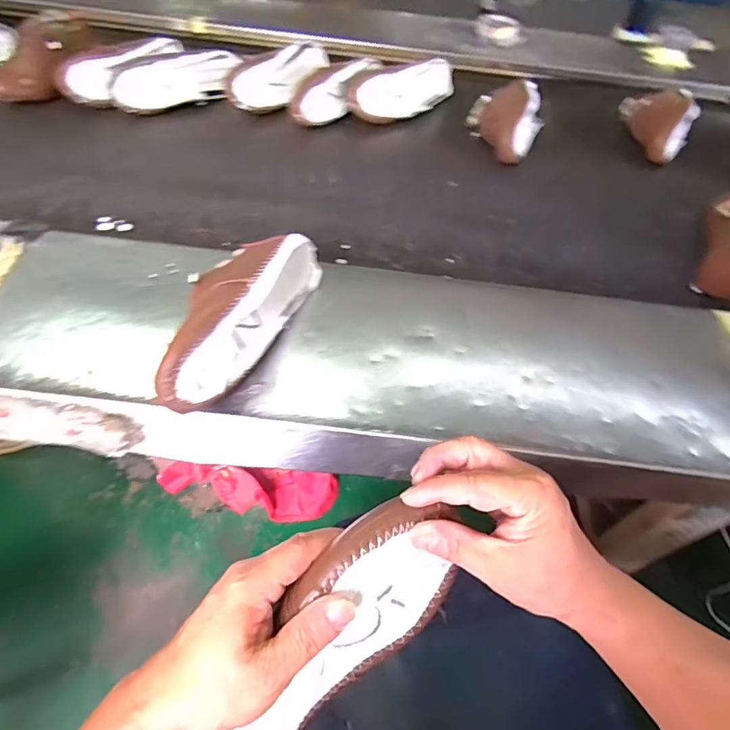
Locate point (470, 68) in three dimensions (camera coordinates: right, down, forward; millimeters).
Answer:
(202, -565, 926)

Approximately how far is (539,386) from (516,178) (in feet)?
1.404

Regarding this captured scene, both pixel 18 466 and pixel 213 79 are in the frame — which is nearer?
pixel 213 79

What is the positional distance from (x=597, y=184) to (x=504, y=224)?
0.797ft

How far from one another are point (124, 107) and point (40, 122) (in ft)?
0.424

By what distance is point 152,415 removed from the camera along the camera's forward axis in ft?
1.529

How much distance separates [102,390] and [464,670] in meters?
0.447

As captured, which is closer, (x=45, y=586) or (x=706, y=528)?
(x=706, y=528)

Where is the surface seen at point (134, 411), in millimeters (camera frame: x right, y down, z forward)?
(-217, 44, 458)

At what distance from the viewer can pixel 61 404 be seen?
44.2 cm

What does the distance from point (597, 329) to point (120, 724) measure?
1.740 ft

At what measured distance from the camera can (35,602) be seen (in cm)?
94.8

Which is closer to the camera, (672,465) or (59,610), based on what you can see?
(672,465)

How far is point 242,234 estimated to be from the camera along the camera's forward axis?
2.100 feet

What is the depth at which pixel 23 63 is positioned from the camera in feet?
2.490

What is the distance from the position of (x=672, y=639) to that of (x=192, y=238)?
0.624 meters

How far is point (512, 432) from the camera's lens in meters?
0.464

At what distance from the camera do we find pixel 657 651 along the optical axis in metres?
0.280

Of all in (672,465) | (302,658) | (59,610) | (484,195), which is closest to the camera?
(302,658)

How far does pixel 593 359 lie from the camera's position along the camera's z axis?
514mm

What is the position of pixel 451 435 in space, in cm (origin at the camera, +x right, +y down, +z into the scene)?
(8.1, 6.6, 45.6)

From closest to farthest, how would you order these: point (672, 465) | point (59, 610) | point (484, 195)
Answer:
point (672, 465)
point (484, 195)
point (59, 610)

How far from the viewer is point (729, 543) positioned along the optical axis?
1036 millimetres
